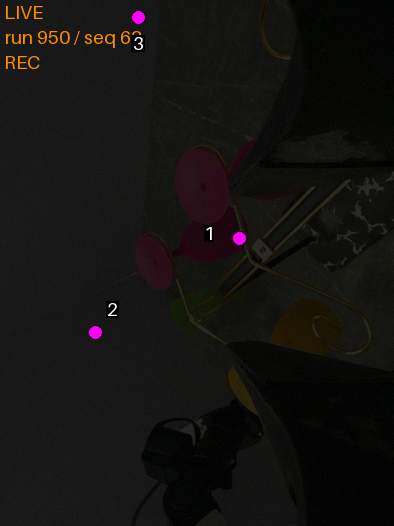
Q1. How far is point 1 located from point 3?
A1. 19.5 in

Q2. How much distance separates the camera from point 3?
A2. 24.7 in

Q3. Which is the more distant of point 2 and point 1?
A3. point 2

